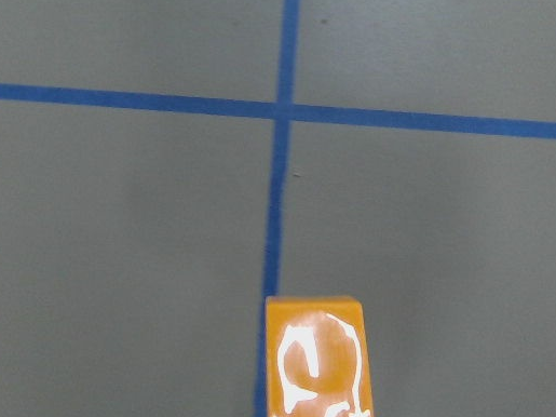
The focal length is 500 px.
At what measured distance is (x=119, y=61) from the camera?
0.31 m

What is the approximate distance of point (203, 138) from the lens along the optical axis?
0.998ft

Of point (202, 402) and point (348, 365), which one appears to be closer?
point (348, 365)

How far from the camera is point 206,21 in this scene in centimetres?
30.9

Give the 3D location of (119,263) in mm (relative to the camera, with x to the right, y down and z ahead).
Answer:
(-96, 33, 302)

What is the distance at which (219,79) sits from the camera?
30.6 centimetres

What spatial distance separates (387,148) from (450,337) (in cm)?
11.6

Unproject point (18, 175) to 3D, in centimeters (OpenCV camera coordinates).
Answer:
(-16.0, -2.0, 30.9)

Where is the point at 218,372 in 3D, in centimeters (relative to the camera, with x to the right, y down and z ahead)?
(-3.5, 9.7, 29.3)

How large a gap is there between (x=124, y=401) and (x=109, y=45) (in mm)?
216

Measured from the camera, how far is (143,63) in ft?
1.02

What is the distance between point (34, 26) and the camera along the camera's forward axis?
31.5 centimetres

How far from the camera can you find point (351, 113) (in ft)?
0.99

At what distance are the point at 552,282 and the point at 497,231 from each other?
4.2 cm

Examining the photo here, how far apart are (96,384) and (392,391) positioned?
175mm

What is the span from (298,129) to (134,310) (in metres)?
0.15

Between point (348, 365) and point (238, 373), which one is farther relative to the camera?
point (238, 373)

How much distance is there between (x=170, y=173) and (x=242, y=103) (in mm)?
61

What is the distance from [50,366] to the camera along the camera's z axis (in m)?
0.30

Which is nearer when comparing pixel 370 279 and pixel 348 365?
pixel 348 365

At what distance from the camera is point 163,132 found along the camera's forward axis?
30.6cm
